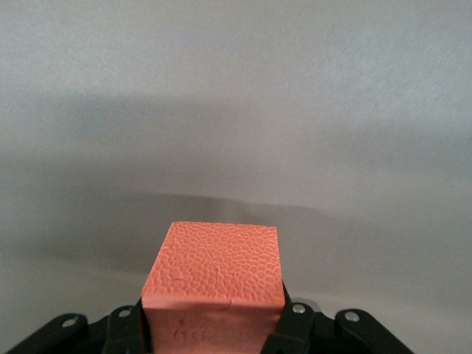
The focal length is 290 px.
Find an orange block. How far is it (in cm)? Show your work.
Position in the image: (214, 299)
Edges: (144, 287), (282, 287)
Size in the image = 282 - 144 = 138 px
Physical size ≈ 5.9 cm
Distance from the camera = focal length * physical size / size in the image = 290 * 5.9 / 138 = 12.4 cm
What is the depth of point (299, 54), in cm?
20.1
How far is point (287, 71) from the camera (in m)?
0.205
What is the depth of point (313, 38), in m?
0.198
